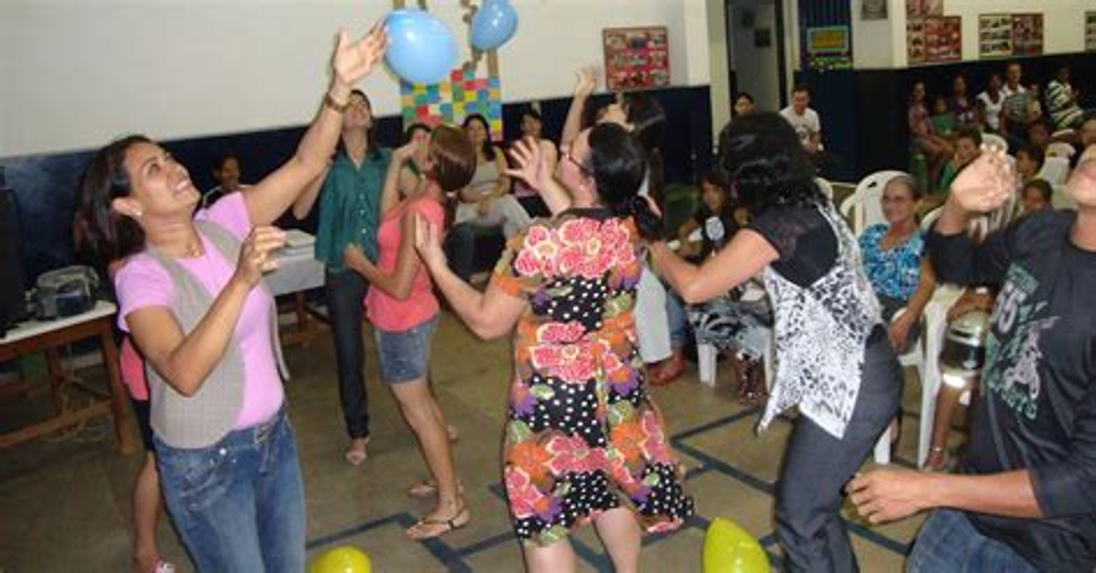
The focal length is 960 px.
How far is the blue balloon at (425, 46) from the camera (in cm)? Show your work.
Edges: (420, 9), (420, 85)
True size: about 26.3 cm
Apparent size = 85 - 9 = 76 px
Depth = focal length * true size / apparent size = 960 * 26.3 / 76 = 332.2 cm
